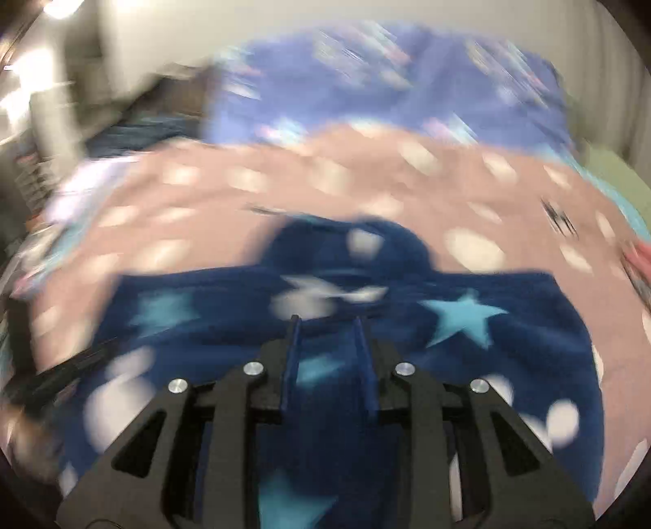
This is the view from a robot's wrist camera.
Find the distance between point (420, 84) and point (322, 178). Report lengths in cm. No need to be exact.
57 cm.
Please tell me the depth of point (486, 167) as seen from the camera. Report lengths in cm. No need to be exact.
45 cm.
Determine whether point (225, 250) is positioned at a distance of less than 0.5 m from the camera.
Yep.
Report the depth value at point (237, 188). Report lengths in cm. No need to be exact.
53 cm.
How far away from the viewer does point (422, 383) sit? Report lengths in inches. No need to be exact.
3 in.
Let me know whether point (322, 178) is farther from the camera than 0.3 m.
Yep.
